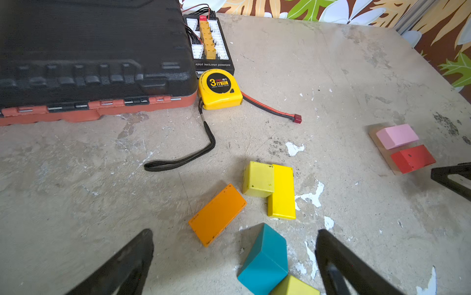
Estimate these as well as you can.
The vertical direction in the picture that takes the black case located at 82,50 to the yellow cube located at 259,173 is down.
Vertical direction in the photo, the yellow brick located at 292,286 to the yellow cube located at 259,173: up.
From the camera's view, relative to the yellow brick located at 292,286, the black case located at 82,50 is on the left.
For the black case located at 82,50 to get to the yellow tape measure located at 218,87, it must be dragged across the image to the right.
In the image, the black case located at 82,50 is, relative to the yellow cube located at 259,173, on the left.
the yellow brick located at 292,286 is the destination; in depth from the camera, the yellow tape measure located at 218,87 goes closer
